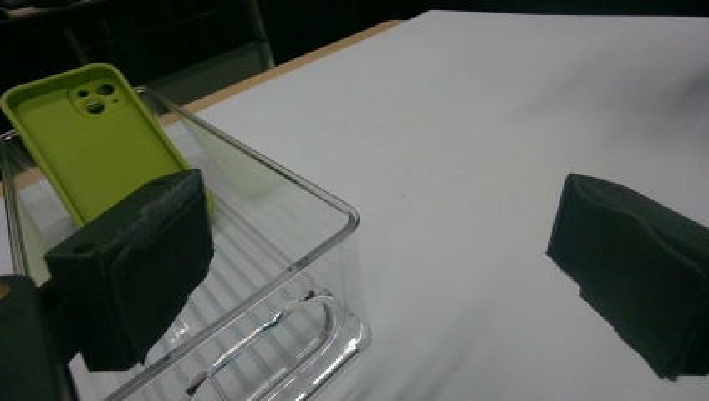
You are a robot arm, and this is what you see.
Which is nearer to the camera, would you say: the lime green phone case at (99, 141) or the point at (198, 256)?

It looks like the point at (198, 256) is nearer.

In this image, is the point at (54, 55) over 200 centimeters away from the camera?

No

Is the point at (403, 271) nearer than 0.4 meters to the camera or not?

Yes

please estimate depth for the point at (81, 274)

The camera is 5.8 centimeters from the point at (81, 274).

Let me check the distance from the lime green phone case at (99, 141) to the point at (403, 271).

Best guess: 22.5 centimeters.

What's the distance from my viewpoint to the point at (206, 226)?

About 8.8 centimeters.

